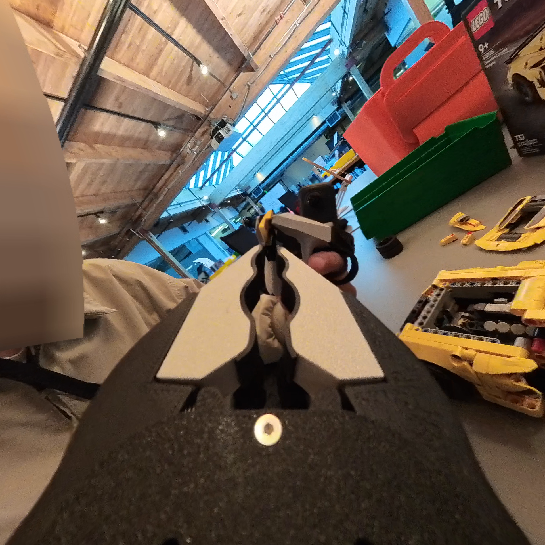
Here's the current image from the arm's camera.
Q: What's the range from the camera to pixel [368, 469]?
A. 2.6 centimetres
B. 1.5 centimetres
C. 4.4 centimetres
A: C. 4.4 centimetres
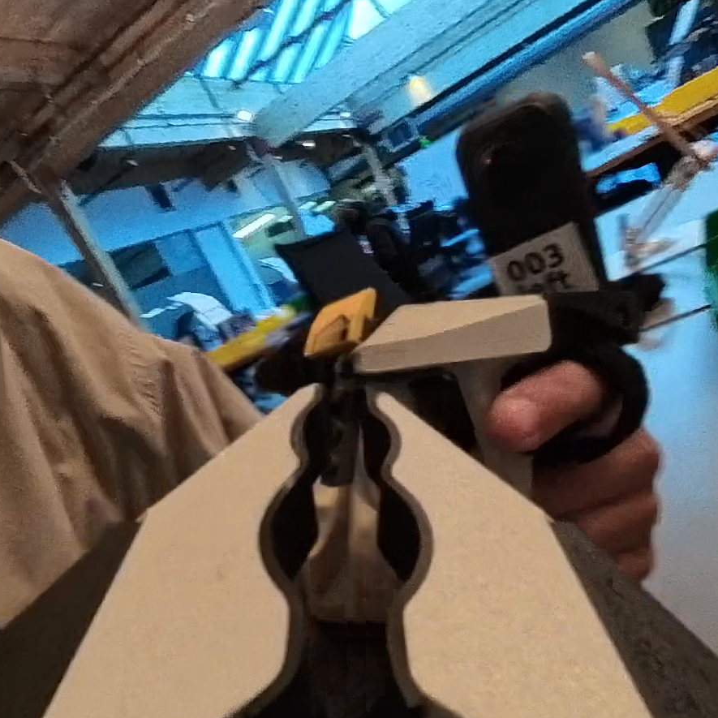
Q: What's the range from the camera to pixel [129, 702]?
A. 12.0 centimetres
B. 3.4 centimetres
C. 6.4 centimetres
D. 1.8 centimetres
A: C. 6.4 centimetres
